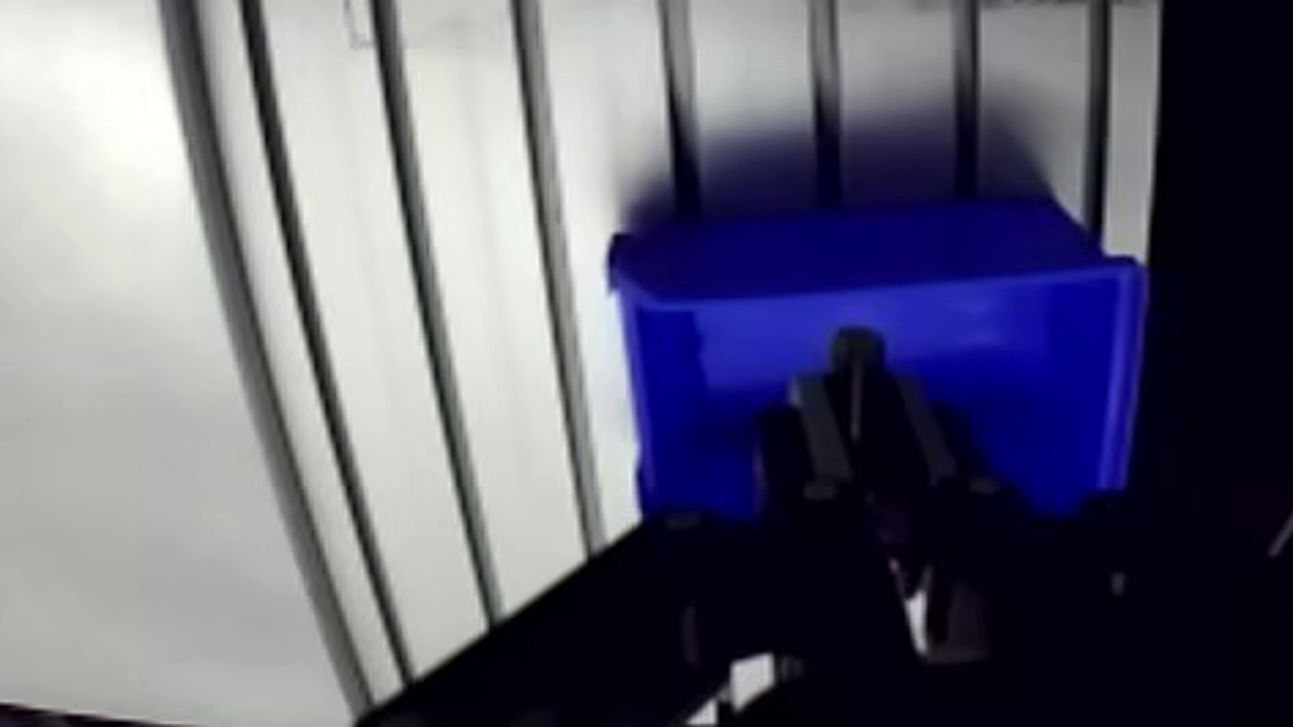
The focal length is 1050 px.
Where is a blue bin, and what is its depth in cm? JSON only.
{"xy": [941, 288], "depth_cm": 30.0}
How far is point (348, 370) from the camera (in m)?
0.398
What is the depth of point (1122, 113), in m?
0.349
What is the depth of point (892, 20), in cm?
33.9
